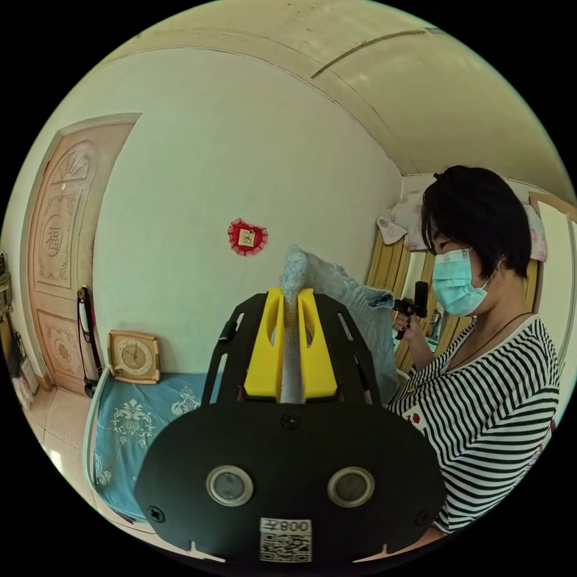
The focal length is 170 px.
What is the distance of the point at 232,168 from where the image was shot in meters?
0.87

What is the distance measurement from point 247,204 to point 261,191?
140 mm

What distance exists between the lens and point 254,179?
977 millimetres

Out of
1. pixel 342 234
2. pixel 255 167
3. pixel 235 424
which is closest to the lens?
pixel 235 424

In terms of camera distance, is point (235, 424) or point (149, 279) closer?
point (235, 424)

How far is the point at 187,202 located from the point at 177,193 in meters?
0.09

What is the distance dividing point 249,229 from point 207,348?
0.88 meters

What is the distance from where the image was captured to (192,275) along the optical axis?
930 mm

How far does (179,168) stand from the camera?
69.8 cm

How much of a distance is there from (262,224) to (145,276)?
2.717 feet

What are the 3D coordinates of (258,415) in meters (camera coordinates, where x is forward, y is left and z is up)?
(0.048, 0.011, -0.042)

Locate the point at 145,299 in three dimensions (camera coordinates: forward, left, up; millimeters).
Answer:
(789, 887, -43)

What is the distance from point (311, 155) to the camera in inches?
44.97

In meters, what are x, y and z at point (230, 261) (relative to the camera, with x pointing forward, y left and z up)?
(1.046, 0.400, 0.204)

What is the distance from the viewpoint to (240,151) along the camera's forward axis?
856 mm

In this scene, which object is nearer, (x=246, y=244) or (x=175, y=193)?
(x=175, y=193)

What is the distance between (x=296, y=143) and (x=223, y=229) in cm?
93.2

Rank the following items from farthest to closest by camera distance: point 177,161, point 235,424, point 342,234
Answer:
point 342,234
point 177,161
point 235,424

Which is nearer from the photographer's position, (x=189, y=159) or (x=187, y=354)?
(x=189, y=159)

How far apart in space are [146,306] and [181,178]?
2.591 ft

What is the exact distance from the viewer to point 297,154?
107.9 cm

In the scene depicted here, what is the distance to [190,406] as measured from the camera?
76.0 cm

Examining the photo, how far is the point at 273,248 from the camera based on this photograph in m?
1.20
